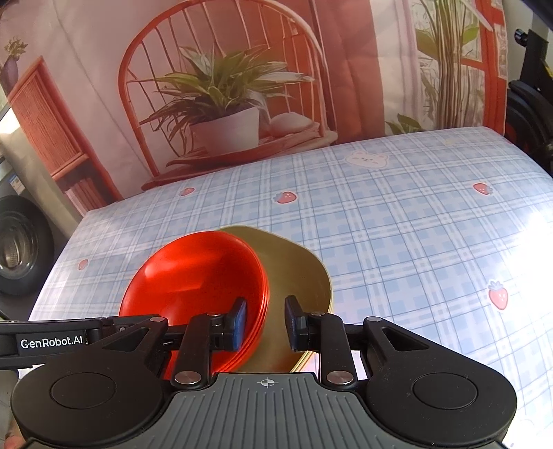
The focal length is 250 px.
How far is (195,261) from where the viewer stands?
0.605 feet

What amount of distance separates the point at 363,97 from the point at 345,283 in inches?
16.47

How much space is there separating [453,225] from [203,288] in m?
0.258

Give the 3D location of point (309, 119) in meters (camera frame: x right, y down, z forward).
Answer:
(0.092, -0.250, 0.485)

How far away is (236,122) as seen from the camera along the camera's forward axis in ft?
1.568

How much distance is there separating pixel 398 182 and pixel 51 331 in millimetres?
360

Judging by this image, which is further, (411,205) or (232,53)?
(232,53)

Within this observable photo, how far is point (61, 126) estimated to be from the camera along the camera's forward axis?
42.7 cm

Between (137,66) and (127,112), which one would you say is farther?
(127,112)

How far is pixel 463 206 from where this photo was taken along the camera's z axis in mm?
237

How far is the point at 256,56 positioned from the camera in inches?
15.00

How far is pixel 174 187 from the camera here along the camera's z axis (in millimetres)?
454

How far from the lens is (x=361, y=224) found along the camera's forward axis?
267 mm

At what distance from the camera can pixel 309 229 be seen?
0.931 ft

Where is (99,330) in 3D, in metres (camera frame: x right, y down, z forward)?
(-0.086, 0.047, 0.108)

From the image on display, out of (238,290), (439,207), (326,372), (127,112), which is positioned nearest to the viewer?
(326,372)

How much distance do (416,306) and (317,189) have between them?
0.198 metres

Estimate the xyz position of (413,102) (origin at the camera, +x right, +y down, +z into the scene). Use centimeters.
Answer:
(32.2, -30.0, 43.2)

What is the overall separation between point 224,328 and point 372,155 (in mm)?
356

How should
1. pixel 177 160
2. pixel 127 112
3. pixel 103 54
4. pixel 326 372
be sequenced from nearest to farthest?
pixel 326 372 < pixel 103 54 < pixel 127 112 < pixel 177 160

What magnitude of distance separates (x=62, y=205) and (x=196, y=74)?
1153 millimetres

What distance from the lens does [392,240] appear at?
240mm
